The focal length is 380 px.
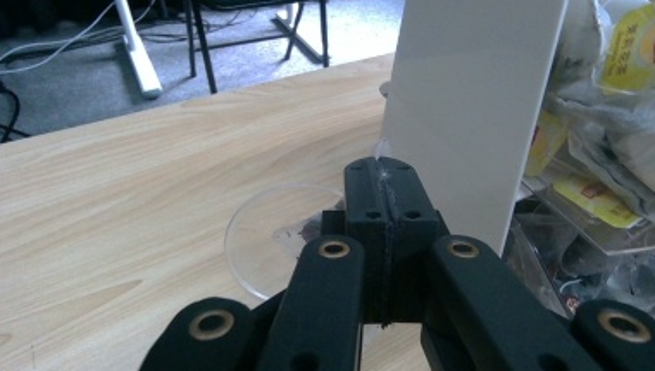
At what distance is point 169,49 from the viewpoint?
62.85 inches

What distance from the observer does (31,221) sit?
0.935 ft

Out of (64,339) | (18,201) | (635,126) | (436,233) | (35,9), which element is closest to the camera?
(436,233)

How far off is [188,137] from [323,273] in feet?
1.077

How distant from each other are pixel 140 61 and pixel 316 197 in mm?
1437

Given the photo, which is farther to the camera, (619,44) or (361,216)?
(619,44)

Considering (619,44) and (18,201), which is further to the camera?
(18,201)

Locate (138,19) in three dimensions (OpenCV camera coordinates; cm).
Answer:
(-85.4, -75.0, 170.2)

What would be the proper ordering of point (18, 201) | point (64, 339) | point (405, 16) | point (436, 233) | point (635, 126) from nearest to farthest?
point (436, 233), point (635, 126), point (405, 16), point (64, 339), point (18, 201)

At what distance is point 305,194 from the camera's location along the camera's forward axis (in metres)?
0.319

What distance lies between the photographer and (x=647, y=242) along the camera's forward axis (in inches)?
5.14

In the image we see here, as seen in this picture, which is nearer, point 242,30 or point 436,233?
point 436,233

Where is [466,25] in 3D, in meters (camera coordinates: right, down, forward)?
(0.056, -0.065, 0.148)

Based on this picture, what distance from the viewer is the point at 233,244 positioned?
0.921ft

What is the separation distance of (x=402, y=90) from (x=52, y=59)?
71.74 inches

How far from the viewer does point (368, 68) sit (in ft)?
1.554

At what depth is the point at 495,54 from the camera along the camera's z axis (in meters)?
0.139

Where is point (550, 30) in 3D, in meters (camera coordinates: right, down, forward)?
(0.073, -0.051, 0.117)

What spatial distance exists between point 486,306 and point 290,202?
10.26 inches

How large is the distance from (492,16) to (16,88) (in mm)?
1749

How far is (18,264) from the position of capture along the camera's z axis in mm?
260

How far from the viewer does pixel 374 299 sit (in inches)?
3.33
